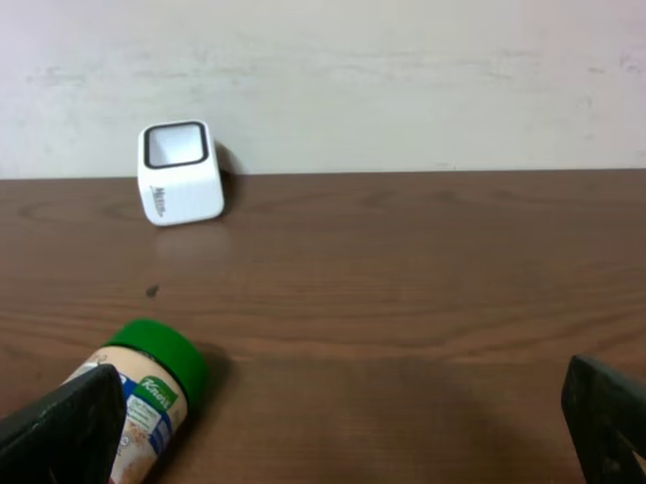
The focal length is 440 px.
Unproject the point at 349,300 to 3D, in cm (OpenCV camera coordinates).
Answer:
(2.3, 5.0, 37.2)

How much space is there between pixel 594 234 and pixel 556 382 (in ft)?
0.709

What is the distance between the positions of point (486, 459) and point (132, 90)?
57.1cm

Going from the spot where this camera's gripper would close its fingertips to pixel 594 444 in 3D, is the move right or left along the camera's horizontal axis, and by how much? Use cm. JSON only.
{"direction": "right", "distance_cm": 5.1}

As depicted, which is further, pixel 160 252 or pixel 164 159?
pixel 164 159

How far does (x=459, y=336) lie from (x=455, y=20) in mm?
368

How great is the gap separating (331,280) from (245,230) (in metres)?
0.137

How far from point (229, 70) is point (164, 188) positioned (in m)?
0.180

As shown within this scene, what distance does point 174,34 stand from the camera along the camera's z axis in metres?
0.532

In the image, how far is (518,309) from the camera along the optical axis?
1.140 feet

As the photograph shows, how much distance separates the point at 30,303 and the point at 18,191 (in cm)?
30.0

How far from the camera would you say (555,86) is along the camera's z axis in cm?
51.7

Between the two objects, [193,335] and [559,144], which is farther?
[559,144]

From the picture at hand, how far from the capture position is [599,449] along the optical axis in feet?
0.270

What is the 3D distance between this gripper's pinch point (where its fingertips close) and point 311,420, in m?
0.196

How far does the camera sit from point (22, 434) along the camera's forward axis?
0.068 m

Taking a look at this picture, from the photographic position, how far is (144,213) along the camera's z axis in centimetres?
53.7

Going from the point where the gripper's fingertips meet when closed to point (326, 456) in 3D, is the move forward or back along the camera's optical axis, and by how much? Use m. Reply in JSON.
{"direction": "forward", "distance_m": 0.158}

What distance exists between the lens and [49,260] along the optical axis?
0.459 meters

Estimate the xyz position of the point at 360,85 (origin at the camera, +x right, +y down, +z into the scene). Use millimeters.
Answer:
(47, -195, 540)

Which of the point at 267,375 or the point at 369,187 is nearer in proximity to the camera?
the point at 267,375

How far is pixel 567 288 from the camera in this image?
1.196ft

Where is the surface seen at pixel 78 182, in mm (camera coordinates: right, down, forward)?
(-349, -86, 632)

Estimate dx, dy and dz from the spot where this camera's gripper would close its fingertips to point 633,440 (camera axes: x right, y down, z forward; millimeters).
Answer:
(51, 0, -22)

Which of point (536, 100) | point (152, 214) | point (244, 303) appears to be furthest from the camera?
point (536, 100)

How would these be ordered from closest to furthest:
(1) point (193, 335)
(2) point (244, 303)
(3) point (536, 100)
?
(1) point (193, 335), (2) point (244, 303), (3) point (536, 100)

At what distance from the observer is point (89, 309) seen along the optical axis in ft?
1.260
